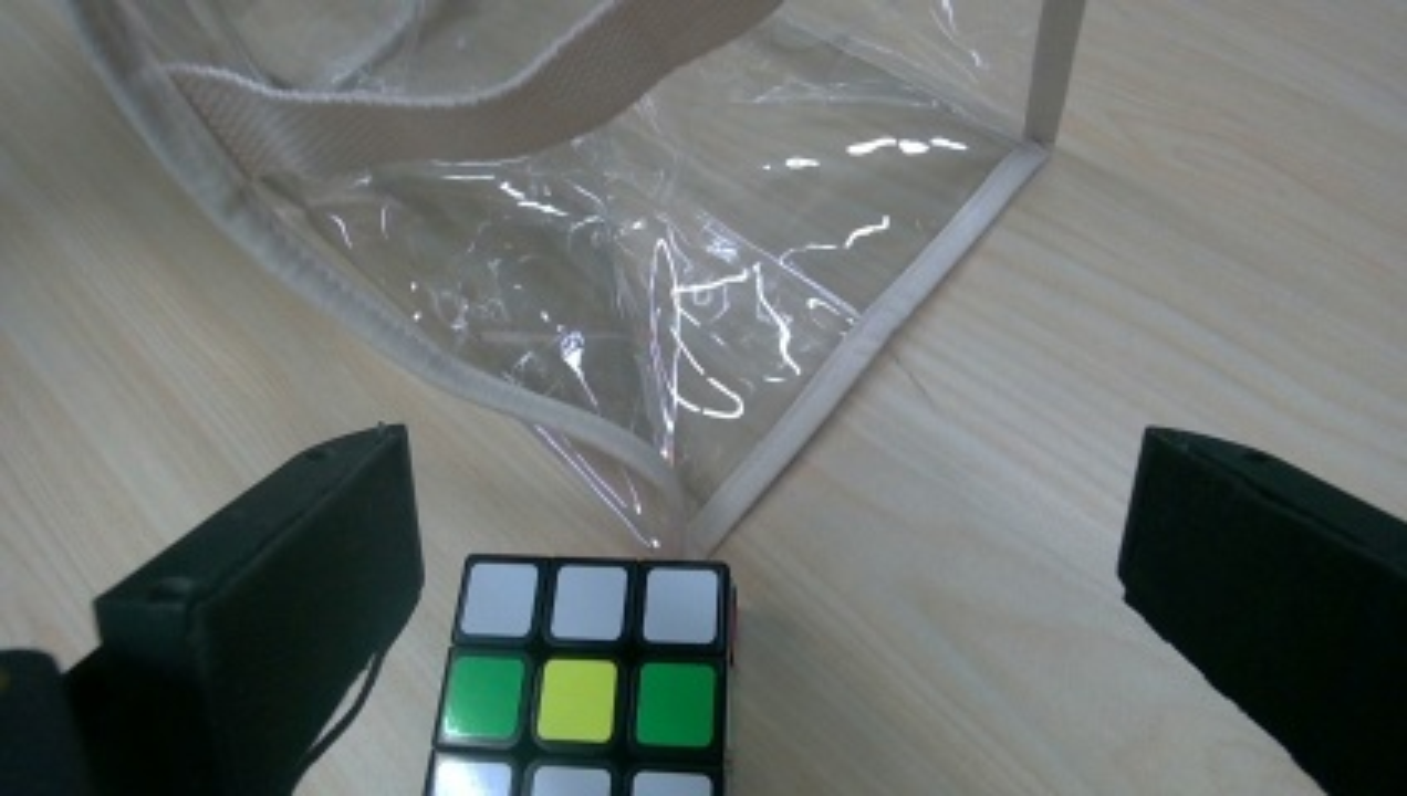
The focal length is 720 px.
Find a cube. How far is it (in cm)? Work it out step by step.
Pixel: (582, 688)
Opposite edges: (446, 674), (727, 682)
Apparent span = √((727 - 446)² + (682 - 674)²) = 281 px
Physical span ≈ 5.5 cm
Distance = focal length × physical span / apparent span = 720 × 5.5 / 281 = 14.1 cm
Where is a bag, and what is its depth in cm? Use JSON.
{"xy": [662, 247], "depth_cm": 25.0}
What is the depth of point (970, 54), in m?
0.279
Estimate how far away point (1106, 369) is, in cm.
22.0
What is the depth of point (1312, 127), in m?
0.254
